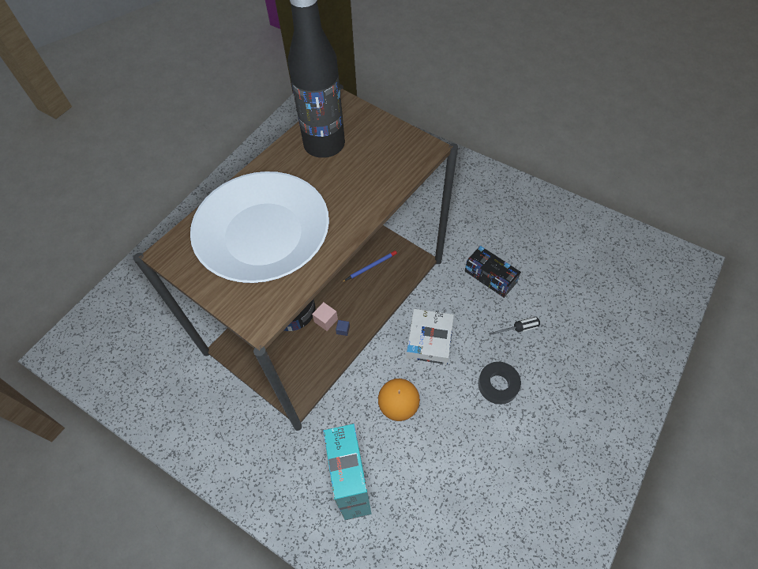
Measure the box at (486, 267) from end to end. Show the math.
Actual size ~ 9.2 cm
Opposite edges: (470, 256), (513, 285)
Apparent size = sqrt((513 - 470)**2 + (285 - 256)**2) = 52 px
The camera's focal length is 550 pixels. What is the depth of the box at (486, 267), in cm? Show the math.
Depth = focal length * actual size / apparent size = 550 * 9.2 / 52 = 97.3 cm
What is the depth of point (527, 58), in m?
2.74
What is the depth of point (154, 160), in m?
2.44
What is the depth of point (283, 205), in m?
0.72
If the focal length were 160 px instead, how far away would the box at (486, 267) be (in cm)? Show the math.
Depth = focal length * actual size / apparent size = 160 * 9.2 / 52 = 28.3 cm
